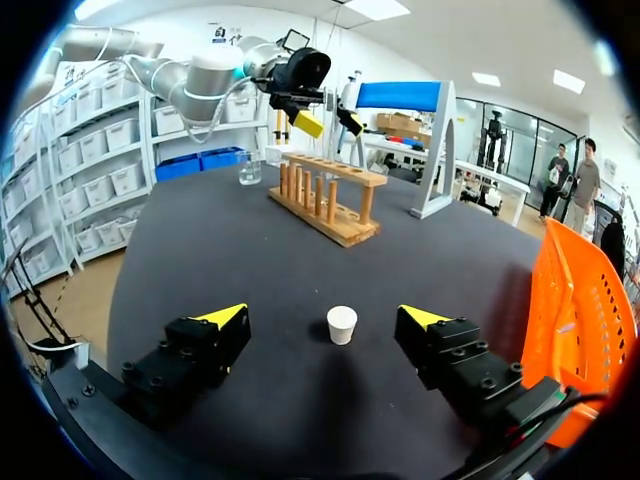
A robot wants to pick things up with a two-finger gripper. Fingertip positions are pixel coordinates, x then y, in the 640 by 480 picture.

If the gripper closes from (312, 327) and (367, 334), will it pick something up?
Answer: Yes

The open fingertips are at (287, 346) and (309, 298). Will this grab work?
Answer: No

